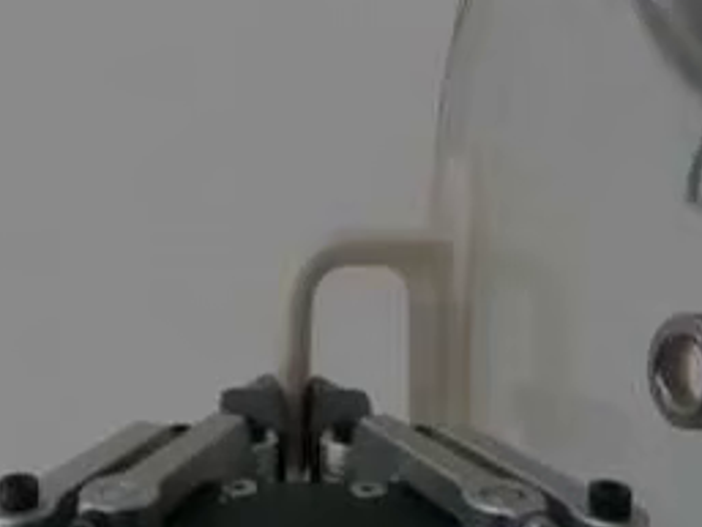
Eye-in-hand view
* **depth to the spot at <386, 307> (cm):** 58
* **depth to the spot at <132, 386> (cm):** 56
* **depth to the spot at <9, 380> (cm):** 55
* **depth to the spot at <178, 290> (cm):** 55
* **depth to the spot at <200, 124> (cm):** 53
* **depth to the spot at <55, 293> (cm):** 54
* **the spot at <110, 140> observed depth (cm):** 53
